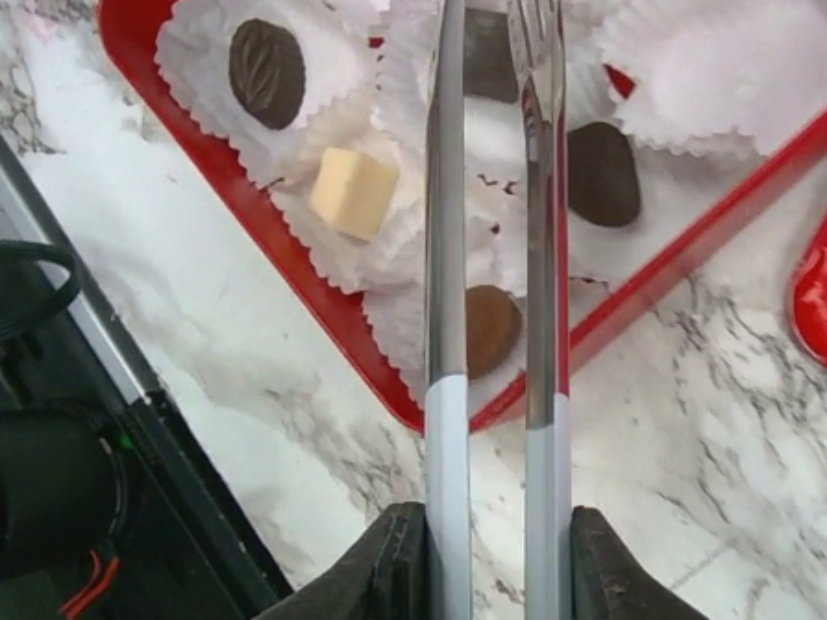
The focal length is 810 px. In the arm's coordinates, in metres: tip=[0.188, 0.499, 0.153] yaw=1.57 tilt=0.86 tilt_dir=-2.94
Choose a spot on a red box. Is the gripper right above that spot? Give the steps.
Red box: pixel (141, 19)
Where the gripper would land: (608, 460)
Gap right in the picture ≈ -0.146 m
Gap up in the picture ≈ 0.149 m
Picture right, in the arm's axes = (cos(yaw), sin(yaw)) = (cos(1.57), sin(1.57)) = (0.001, 1.000)
Picture up, in the arm's axes = (-sin(yaw), cos(yaw)) = (-1.000, 0.001)
Move = gap right × picture right + gap up × picture up = -0.146 × (0.001, 1.000) + 0.149 × (-1.000, 0.001) = (-0.149, -0.146) m
Target = tip + move = (0.188, 0.499) + (-0.149, -0.146) = (0.039, 0.353) m
Distance to move = √((-0.149)² + (-0.146)²) = 0.209 m
Lined up (within 0.02 m)? 0.209 ≥ 0.02, so no
